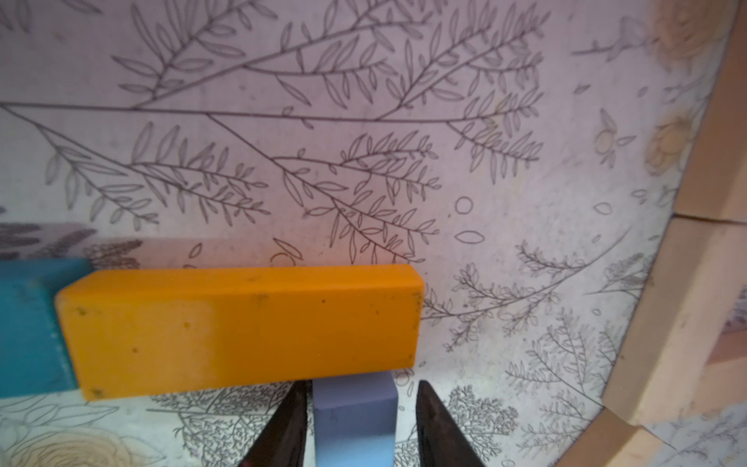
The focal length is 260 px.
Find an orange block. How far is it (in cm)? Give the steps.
Location: (242, 327)
Endpoints: (65, 339), (423, 303)
Span in pixels = √((423 − 65)² + (339 − 303)²) = 360 px
Physical span ≈ 8.9 cm
Distance from the camera = focal length × physical span / span in pixels = 260 × 8.9 / 360 = 6.4 cm
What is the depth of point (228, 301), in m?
0.066
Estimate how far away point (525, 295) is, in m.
0.100
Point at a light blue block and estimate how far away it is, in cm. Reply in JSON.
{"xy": [353, 420], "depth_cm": 7.7}
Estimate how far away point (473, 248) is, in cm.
9.0
